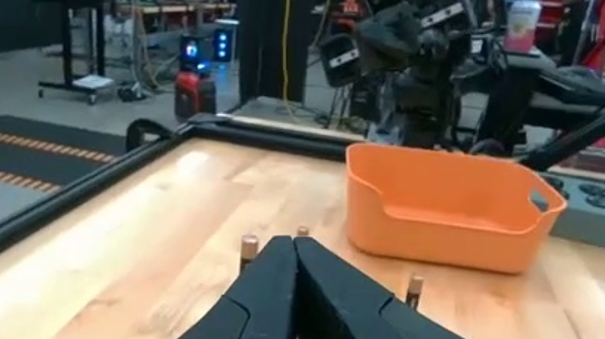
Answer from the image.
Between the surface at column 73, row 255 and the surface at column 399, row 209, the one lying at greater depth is the surface at column 399, row 209.
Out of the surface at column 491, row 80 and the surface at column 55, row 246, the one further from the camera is the surface at column 491, row 80.
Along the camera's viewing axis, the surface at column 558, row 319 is 17.3 inches out.
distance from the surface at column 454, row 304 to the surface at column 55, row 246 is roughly 14.9 inches
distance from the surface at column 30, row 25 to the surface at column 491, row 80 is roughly 197.4 inches
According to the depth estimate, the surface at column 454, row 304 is 17.3 inches from the camera.
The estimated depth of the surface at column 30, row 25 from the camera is 182.3 inches.
